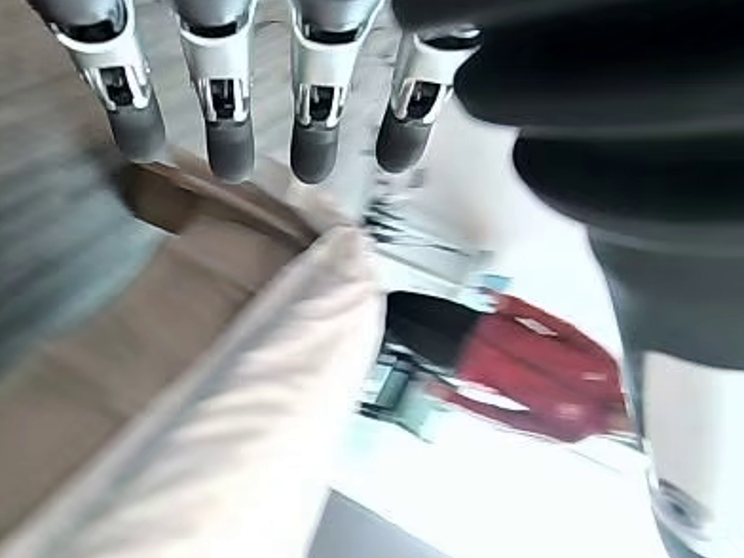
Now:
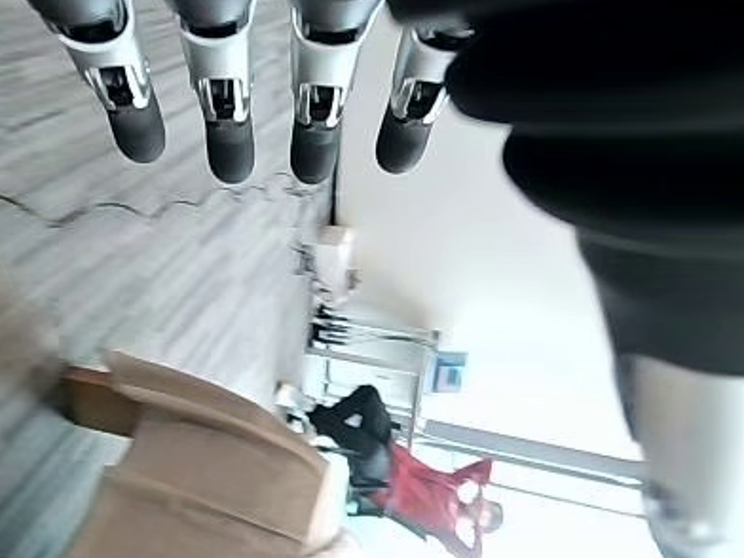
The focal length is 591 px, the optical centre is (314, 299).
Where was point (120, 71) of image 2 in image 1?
on the gripper
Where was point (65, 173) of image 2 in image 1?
out of view
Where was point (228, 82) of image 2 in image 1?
on the gripper
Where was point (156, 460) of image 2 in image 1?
[207, 244]
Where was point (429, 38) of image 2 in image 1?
on the gripper
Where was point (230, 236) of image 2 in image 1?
hidden
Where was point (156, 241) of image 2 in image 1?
hidden
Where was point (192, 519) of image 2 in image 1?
[233, 295]
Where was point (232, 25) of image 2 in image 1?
on the gripper
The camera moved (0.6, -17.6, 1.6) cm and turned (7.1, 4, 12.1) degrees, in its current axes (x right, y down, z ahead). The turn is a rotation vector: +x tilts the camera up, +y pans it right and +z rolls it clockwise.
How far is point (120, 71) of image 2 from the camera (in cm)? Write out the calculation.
Same point in image 1: it moves with the camera, so can't triangulate
Depth ≈ 12.5 cm
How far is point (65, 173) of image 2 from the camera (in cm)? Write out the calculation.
Same point in image 1: out of view, so can't triangulate
Depth ≈ 99.8 cm
